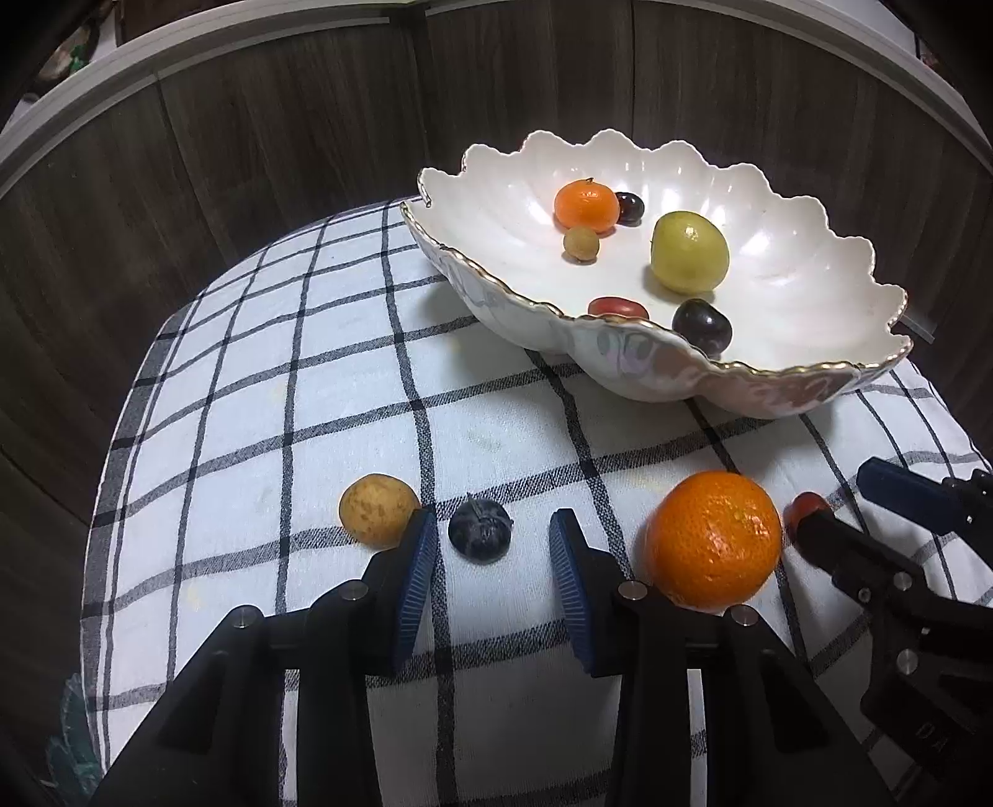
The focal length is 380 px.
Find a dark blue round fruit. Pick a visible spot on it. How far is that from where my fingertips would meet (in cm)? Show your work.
Where the fingertips would meet: pixel (490, 521), depth ≈ 13.1 cm
Dark blue round fruit: pixel (481, 525), depth ≈ 11.7 cm
Ahead = object depth - fingertip depth = 11.7 - 13.1 = -1.4 cm
Right of the fingertips ≈ -0.3 cm
Down from the fingertips ≈ -0.2 cm
Distance = √(ahead² + right² + down²) = √((-1.4)² + (-0.3)² + (-0.2)²) = 1.4 cm
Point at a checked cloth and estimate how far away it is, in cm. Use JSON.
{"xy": [332, 360], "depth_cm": 18.8}
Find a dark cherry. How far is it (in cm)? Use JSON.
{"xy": [632, 208], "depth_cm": 23.8}
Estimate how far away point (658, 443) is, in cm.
14.4
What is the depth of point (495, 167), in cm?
22.8
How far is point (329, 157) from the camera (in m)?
0.435
